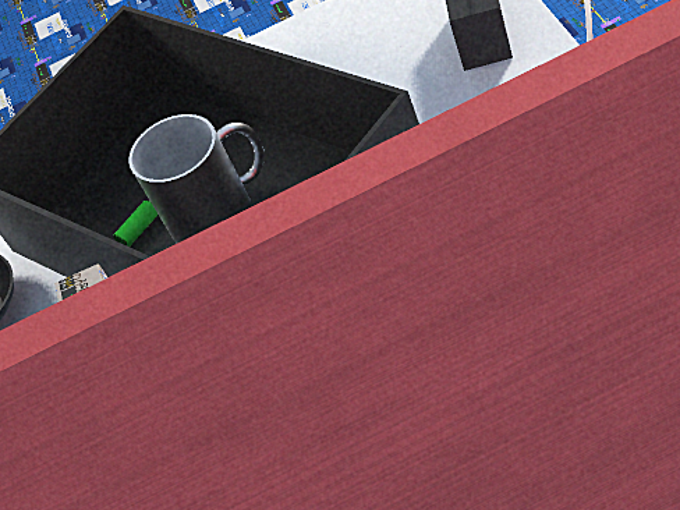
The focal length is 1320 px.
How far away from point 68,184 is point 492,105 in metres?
0.98

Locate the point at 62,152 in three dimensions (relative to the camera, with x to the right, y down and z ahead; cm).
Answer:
(-29.3, -10.8, 140.9)

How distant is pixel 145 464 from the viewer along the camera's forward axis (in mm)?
569

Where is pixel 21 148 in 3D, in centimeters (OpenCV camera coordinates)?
(-32.5, -10.9, 136.5)

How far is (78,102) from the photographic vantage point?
1405 millimetres

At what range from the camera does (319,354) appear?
1.842 feet

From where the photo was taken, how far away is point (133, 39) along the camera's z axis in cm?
143.7

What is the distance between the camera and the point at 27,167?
4.522 feet

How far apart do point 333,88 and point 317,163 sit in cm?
10.5

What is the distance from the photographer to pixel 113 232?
1.38 metres

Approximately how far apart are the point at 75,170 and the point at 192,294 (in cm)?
95.3

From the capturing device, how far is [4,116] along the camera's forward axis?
2882mm

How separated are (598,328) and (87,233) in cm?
68.9

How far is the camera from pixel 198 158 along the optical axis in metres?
1.33
